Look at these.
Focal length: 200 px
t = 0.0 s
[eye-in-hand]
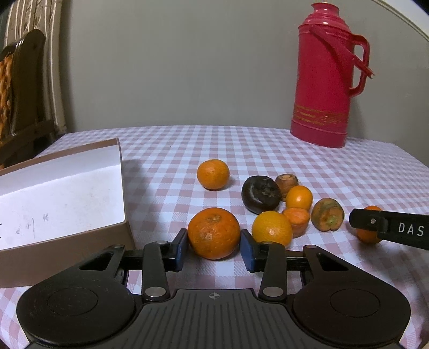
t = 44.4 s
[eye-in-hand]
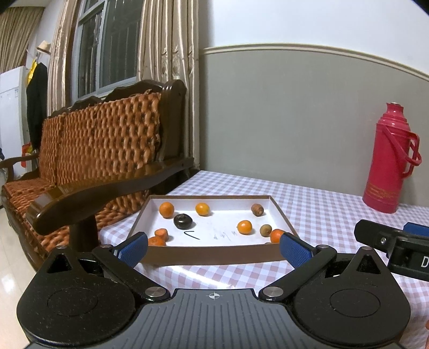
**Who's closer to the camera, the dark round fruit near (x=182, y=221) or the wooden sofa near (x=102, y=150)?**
dark round fruit

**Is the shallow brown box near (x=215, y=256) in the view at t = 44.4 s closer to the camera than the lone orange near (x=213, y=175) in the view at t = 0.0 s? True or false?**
false

